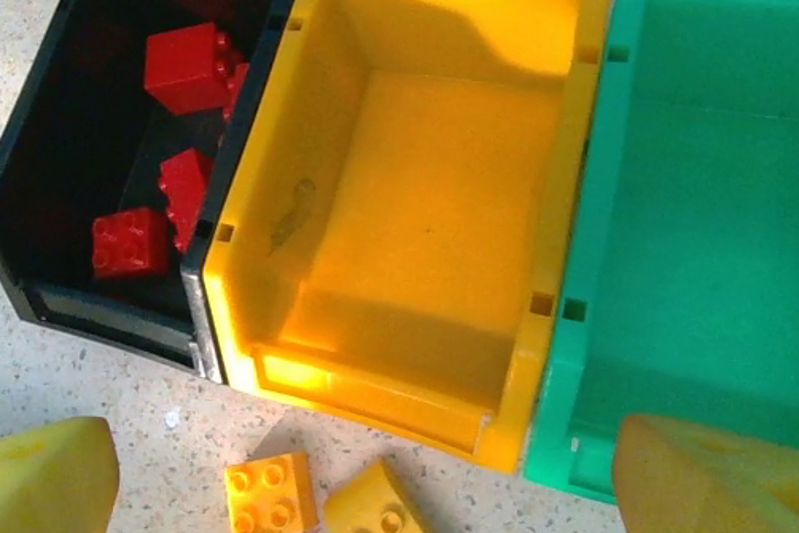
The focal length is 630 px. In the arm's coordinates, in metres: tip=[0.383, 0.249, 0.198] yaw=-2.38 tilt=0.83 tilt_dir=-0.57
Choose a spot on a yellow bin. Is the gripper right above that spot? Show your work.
Yellow bin: at (416, 182)
Going straight down, the gripper lands at: (464, 443)
Gap right in the image ≈ -0.018 m
Gap up in the image ≈ 0.118 m
Image right, in the arm's axes = (cos(yaw), sin(yaw)) = (cos(-2.38), sin(-2.38)) = (-0.724, -0.690)
Image up, in the arm's axes = (-sin(yaw), cos(yaw)) = (0.690, -0.724)
Move = gap right × image right + gap up × image up = -0.018 × (-0.724, -0.690) + 0.118 × (0.690, -0.724) = (0.094, -0.073) m
New position = tip + move = (0.383, 0.249) + (0.094, -0.073) = (0.477, 0.176) m
Distance to move = √(0.094² + (-0.073)²) = 0.119 m
Lined up (within 0.02 m)? 0.119 ≥ 0.02, so no
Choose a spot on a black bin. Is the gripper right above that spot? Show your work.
Black bin: at (105, 148)
Going straight down, the gripper lands at: (464, 443)
Gap right in the image ≈ -0.176 m
Gap up in the image ≈ 0.147 m
Image right, in the arm's axes = (cos(yaw), sin(yaw)) = (cos(-2.38), sin(-2.38)) = (-0.724, -0.690)
Image up, in the arm's axes = (-sin(yaw), cos(yaw)) = (0.690, -0.724)
Move = gap right × image right + gap up × image up = -0.176 × (-0.724, -0.690) + 0.147 × (0.690, -0.724) = (0.229, 0.015) m
New position = tip + move = (0.383, 0.249) + (0.229, 0.015) = (0.612, 0.264) m
Distance to move = √(0.229² + 0.015²) = 0.229 m
Lined up (within 0.02 m)? 0.229 ≥ 0.02, so no
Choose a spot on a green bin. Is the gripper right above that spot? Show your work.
Green bin: at (734, 196)
Going straight down, the gripper lands at: (464, 443)
Gap right in the image ≈ 0.116 m
Gap up in the image ≈ 0.095 m
Image right, in the arm's axes = (cos(yaw), sin(yaw)) = (cos(-2.38), sin(-2.38)) = (-0.724, -0.690)
Image up, in the arm's axes = (-sin(yaw), cos(yaw)) = (0.690, -0.724)
Move = gap right × image right + gap up × image up = 0.116 × (-0.724, -0.690) + 0.095 × (0.690, -0.724) = (-0.018, -0.149) m
New position = tip + move = (0.383, 0.249) + (-0.018, -0.149) = (0.365, 0.100) m
Distance to move = √((-0.018)² + (-0.149)²) = 0.150 m
Lined up (within 0.02 m)? 0.150 ≥ 0.02, so no
